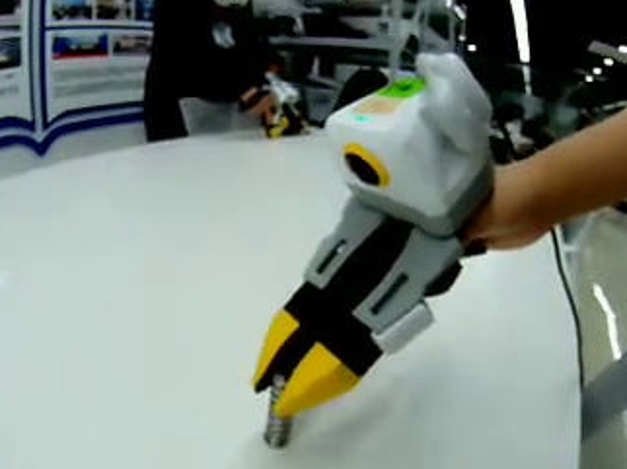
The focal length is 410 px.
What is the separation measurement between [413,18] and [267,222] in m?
2.50

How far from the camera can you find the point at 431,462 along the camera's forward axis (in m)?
0.23

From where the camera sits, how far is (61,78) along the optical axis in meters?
1.86

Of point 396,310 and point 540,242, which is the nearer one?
point 396,310

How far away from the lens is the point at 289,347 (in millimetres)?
227

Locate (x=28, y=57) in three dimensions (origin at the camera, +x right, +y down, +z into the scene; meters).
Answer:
(-1.420, -1.004, 1.638)

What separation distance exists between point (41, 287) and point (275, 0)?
3.43 m

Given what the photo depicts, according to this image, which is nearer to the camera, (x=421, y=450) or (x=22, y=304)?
(x=421, y=450)

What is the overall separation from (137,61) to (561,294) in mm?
2553

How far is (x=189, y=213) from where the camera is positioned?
0.62 meters

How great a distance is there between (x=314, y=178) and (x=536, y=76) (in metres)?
4.75

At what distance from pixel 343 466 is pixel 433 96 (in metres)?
0.21

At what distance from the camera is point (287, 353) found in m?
0.23

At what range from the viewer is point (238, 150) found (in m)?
1.16

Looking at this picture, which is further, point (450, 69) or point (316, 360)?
point (316, 360)

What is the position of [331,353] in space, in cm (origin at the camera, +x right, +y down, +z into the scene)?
(1.0, 6.0, 20.4)

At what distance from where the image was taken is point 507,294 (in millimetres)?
469

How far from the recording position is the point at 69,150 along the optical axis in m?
2.04

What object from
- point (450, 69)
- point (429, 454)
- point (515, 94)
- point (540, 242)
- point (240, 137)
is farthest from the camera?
point (515, 94)

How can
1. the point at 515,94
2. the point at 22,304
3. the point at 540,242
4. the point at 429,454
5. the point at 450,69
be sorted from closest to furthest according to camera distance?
the point at 450,69
the point at 429,454
the point at 22,304
the point at 540,242
the point at 515,94

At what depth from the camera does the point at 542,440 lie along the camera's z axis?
250mm

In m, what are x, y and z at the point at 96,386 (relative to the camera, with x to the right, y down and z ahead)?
(-0.157, 0.108, 0.254)

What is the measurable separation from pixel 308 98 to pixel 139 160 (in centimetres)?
173.1
